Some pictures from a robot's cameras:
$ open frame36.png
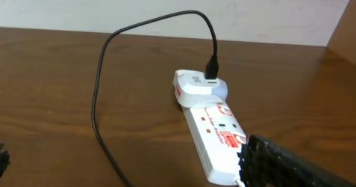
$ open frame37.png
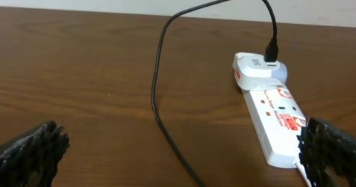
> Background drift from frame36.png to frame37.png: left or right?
right
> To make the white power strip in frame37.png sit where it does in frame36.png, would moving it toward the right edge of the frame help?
no
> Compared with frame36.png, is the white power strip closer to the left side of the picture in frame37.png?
no
